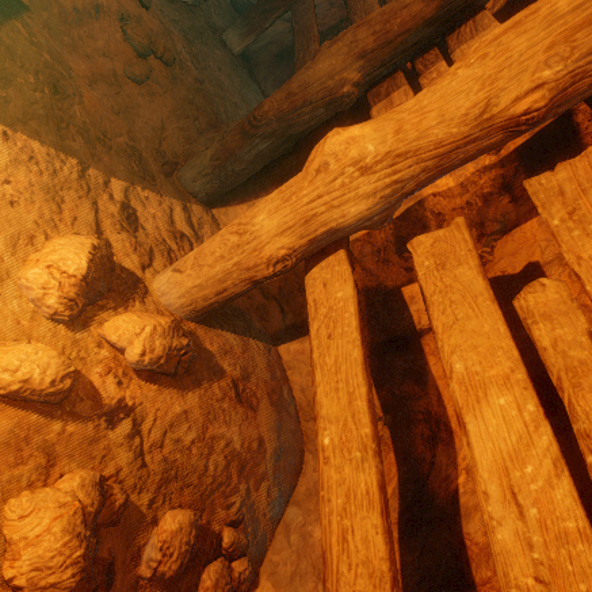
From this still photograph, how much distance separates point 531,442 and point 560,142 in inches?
65.9

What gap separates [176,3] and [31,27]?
237 cm

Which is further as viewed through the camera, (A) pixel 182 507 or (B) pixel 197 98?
(B) pixel 197 98

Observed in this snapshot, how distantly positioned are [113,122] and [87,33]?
679 millimetres

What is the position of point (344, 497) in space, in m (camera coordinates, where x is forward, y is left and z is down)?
(1.40, -0.16, 0.67)

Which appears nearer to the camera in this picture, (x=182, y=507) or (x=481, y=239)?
(x=182, y=507)

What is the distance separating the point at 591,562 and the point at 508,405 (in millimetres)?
416

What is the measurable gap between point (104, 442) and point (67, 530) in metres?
0.44

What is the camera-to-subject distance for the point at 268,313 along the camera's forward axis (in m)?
2.95

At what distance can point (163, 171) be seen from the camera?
309cm

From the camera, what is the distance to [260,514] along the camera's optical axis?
2.27 meters

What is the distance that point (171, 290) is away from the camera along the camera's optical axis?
7.73ft

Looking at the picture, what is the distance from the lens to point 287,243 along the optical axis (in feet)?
6.60

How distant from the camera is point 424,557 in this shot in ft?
5.67

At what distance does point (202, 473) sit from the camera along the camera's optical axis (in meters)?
2.10

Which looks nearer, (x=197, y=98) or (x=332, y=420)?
(x=332, y=420)

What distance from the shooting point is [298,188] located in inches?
77.6

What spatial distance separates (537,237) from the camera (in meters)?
2.10

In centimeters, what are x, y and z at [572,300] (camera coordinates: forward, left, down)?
(131, -85, 1)

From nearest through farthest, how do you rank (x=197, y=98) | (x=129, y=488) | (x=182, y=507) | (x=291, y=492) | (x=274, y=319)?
(x=129, y=488) < (x=182, y=507) < (x=291, y=492) < (x=274, y=319) < (x=197, y=98)

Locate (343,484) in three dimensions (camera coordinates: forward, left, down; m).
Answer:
(1.43, -0.16, 0.64)

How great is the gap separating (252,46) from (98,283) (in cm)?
449

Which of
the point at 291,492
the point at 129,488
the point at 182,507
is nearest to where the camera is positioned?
the point at 129,488
